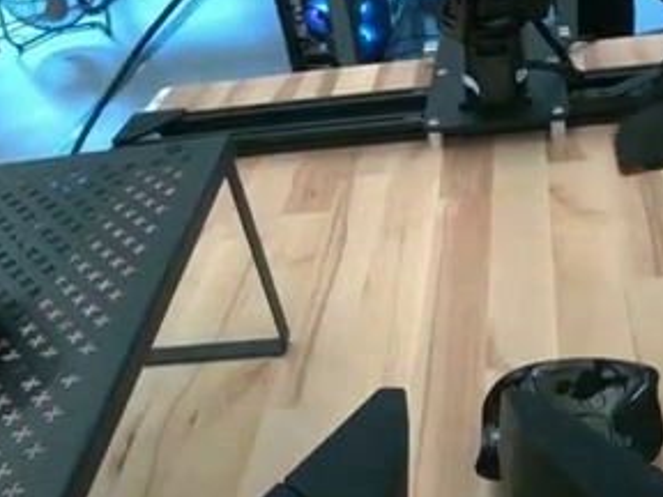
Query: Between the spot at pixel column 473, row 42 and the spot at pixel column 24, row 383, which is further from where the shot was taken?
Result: the spot at pixel column 473, row 42
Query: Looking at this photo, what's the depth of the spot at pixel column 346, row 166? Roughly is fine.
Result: about 0.68 m
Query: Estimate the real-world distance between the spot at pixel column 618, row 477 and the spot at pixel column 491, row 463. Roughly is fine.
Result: about 0.30 m
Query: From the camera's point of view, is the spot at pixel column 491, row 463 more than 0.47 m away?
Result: nope
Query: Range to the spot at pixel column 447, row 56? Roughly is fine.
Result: about 0.76 m
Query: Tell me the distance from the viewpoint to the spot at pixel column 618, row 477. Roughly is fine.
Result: about 0.07 m
